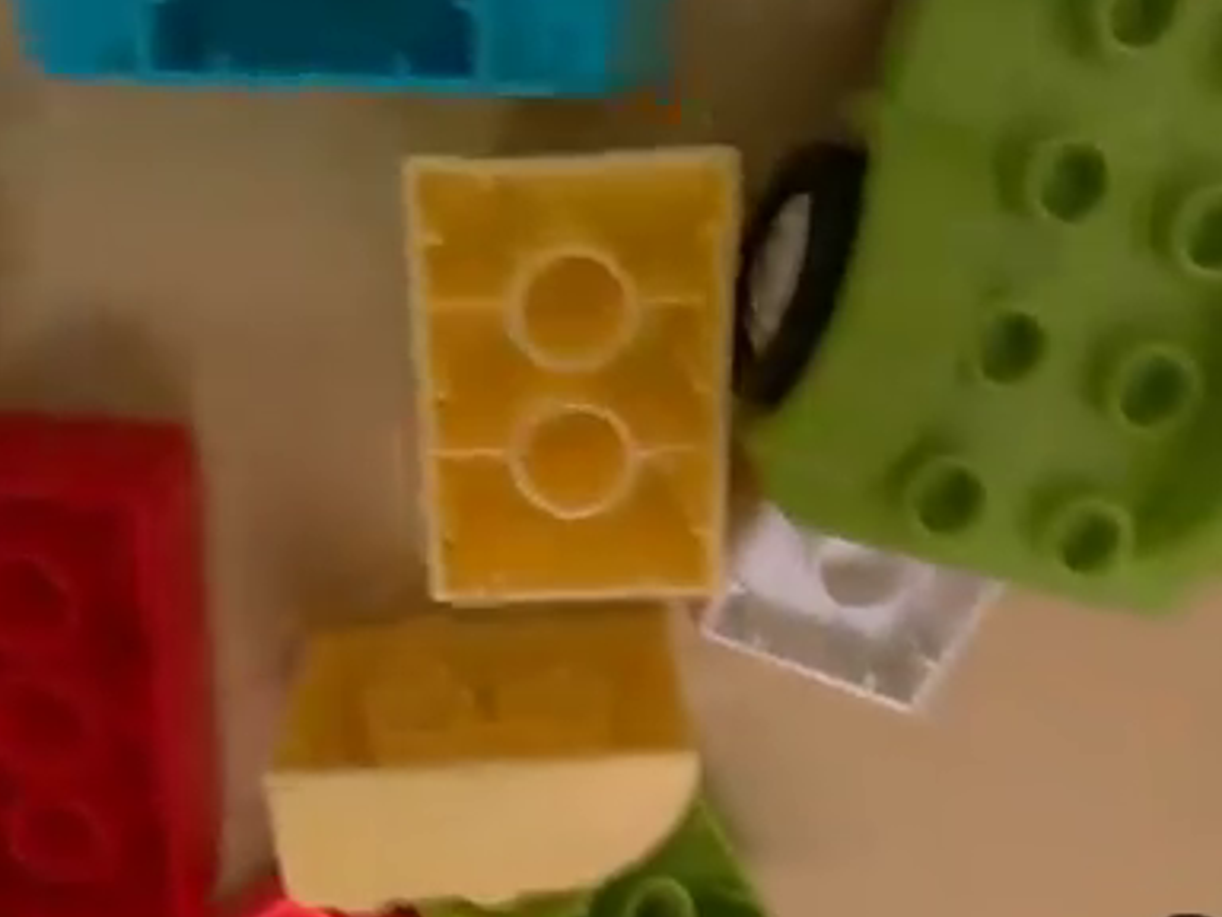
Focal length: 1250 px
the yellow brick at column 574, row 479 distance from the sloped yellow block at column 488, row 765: 3.4 centimeters.
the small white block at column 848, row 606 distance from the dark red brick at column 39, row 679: 9.8 centimeters.
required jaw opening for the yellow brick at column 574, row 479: 3.2 centimeters.
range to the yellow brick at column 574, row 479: 13.6 centimeters.
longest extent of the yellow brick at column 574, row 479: 4.8 centimeters.
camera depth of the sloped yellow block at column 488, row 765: 14.2 centimeters.
